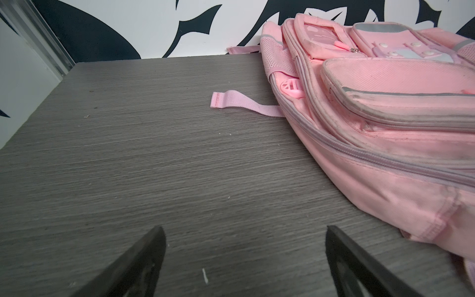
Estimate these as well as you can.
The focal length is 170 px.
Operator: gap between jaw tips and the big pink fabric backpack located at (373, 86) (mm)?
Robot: Approximately 238 mm.
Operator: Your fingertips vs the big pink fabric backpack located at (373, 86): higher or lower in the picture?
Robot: Lower.
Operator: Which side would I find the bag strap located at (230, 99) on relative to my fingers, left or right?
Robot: Left.
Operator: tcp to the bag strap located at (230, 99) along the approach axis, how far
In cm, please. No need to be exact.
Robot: Approximately 21 cm.
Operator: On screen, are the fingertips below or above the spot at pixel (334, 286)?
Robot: Above.
